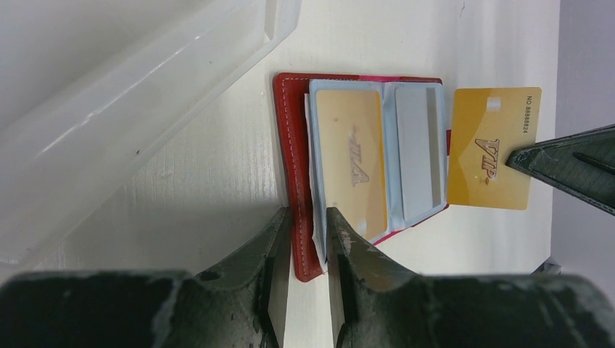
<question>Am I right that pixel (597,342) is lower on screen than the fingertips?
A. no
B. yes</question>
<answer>B</answer>
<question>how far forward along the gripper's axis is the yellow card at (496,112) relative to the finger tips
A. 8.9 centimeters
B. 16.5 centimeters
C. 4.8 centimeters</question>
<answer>A</answer>
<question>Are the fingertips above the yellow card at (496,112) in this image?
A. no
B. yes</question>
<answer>A</answer>
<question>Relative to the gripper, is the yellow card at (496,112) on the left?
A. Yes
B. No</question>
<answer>B</answer>
